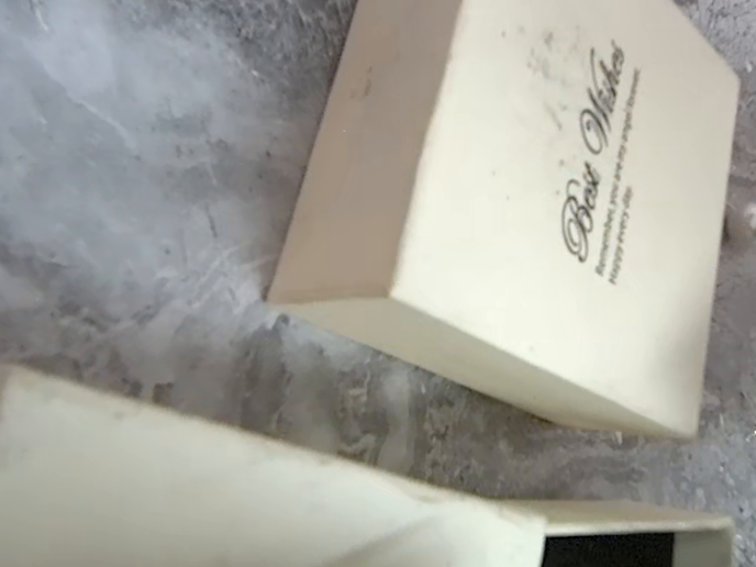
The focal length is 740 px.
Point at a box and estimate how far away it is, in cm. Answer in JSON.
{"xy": [501, 242], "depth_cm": 11.2}
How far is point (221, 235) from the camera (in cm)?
11.9
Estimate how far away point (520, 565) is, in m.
0.108
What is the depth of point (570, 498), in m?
0.173
